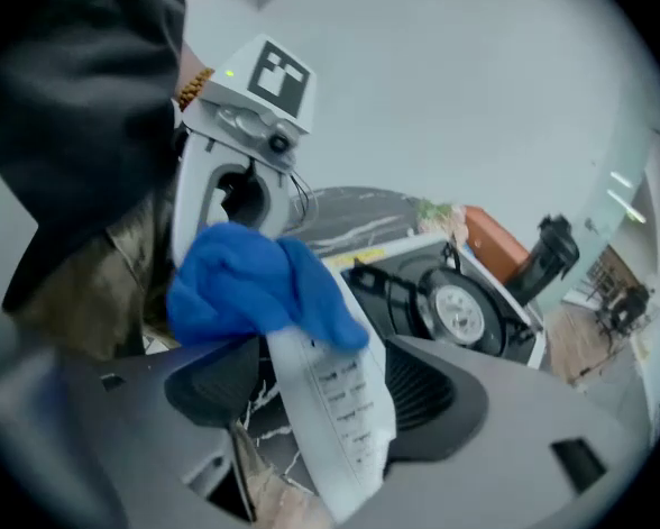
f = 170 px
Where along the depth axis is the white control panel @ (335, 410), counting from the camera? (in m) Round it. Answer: 0.10
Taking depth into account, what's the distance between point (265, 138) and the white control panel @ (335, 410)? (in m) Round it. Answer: 0.22
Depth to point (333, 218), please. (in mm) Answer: 422
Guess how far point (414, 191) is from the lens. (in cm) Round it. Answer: 67
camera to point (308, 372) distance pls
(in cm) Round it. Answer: 12
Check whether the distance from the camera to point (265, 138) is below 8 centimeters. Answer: no
